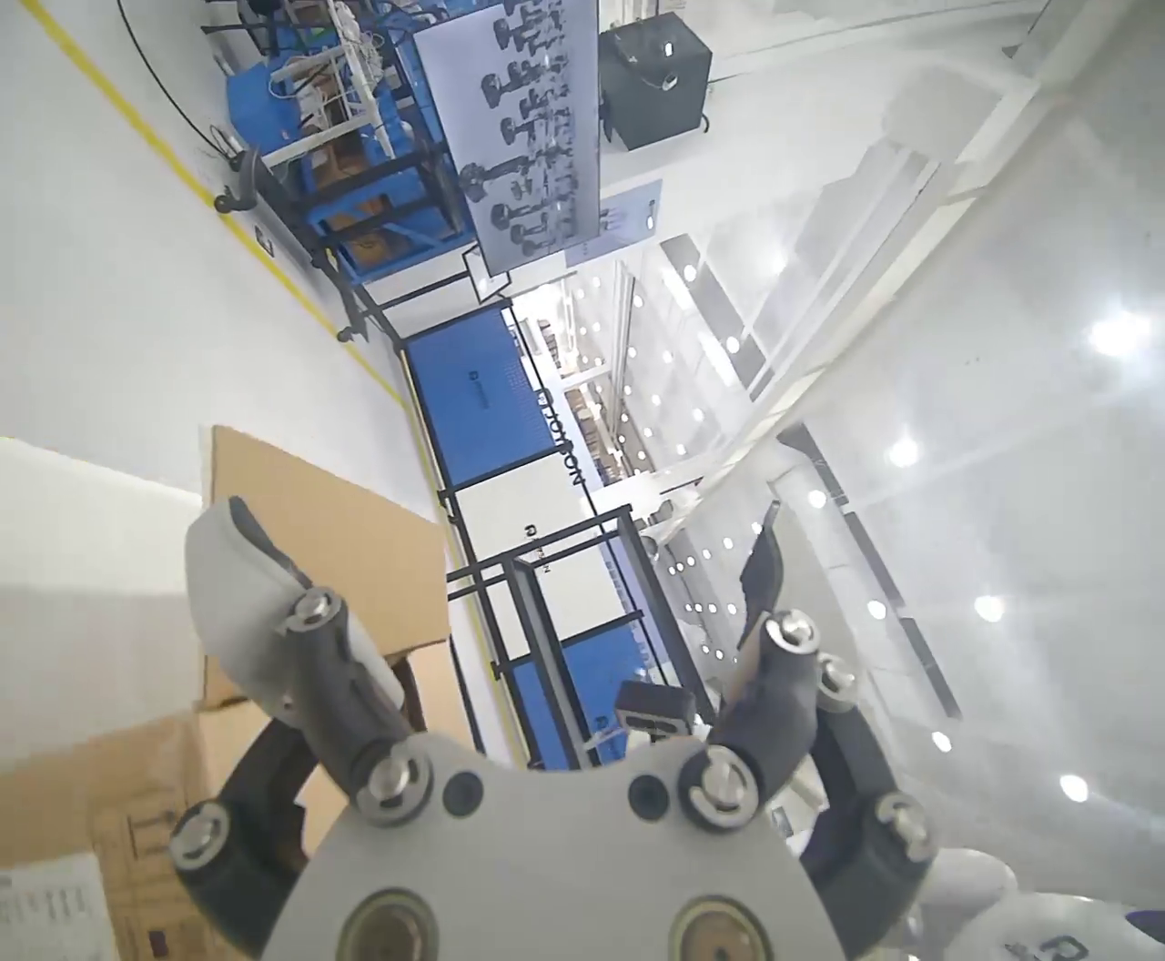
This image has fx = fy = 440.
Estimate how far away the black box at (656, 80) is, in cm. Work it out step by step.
Actual size ≈ 76.2 cm
Opposite edges: (636, 20), (674, 134)
Size in pixels = √((674 − 636)² + (134 − 20)²) = 120 px
Depth = focal length × actual size ÷ size in pixels = 440 × 76.2 ÷ 120 = 279.4 cm
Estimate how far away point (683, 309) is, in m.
5.194
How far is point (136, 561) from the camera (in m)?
0.310
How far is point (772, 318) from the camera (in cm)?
460.4
